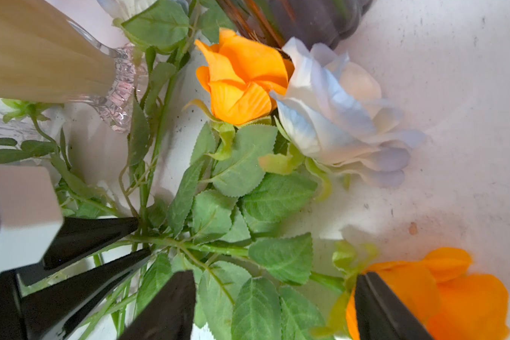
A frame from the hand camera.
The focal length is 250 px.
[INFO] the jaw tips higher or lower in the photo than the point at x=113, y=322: higher
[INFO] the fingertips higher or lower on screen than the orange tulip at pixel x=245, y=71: lower
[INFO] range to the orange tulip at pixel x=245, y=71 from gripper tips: 4 inches
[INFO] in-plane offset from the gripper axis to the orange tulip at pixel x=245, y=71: 1 inch left, then 2 inches up
